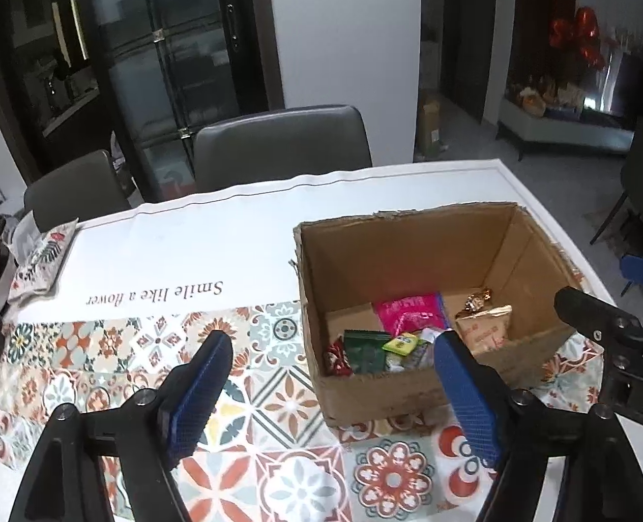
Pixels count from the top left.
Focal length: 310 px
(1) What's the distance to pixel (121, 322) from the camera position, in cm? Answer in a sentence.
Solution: Seen from the camera, pixel (121, 322) lies at a depth of 39.9 centimetres.
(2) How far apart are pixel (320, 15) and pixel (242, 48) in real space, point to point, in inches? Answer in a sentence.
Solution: A straight line from pixel (320, 15) to pixel (242, 48) would be 13.9 inches long.
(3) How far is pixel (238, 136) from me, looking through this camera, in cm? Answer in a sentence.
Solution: Pixel (238, 136) lies at roughly 59.6 centimetres from the camera.
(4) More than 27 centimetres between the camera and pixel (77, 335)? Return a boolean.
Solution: true
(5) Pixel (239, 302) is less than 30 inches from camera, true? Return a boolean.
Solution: true
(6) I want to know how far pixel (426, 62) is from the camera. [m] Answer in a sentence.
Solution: The range from the camera to pixel (426, 62) is 2.757 metres.
